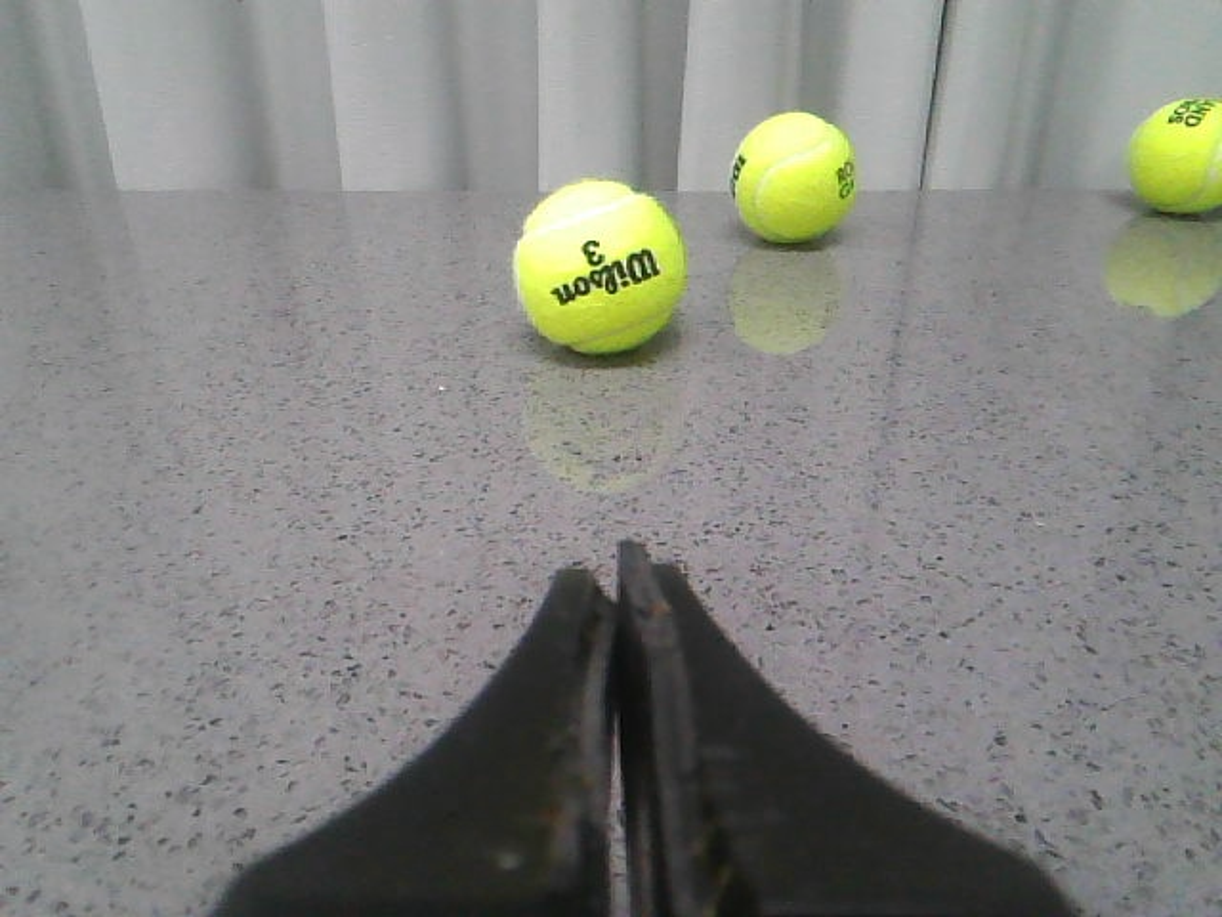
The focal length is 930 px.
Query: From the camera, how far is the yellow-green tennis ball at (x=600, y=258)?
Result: 36.3 cm
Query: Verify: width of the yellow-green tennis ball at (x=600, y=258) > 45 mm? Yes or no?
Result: yes
